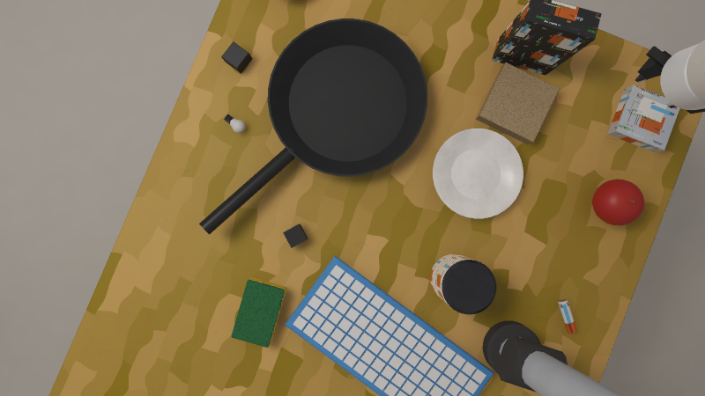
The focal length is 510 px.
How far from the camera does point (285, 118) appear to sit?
0.79 m

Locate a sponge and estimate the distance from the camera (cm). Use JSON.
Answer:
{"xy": [259, 311], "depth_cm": 76.2}

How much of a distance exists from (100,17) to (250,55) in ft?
3.13

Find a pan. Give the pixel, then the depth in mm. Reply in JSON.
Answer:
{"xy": [339, 105], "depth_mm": 804}

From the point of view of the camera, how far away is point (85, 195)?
57.73 inches

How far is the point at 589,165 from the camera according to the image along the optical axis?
2.643 feet

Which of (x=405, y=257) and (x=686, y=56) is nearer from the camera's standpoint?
(x=686, y=56)

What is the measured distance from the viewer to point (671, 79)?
0.51 meters

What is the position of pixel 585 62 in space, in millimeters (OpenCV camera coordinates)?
(371, -215, 812)

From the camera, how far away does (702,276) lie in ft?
4.81

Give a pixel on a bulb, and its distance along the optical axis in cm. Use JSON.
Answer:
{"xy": [235, 123], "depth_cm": 78.6}

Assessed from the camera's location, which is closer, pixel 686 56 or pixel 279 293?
pixel 686 56

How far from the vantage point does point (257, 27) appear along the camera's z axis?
0.81 m

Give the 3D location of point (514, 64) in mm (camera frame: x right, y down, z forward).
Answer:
(254, -210, 802)

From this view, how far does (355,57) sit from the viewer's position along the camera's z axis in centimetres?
80.6

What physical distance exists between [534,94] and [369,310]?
41.5 cm

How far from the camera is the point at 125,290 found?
2.611 feet

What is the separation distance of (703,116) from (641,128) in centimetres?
91.8

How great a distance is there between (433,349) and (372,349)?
93 mm

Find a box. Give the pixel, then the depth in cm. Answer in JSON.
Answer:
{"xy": [545, 35], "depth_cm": 67.2}
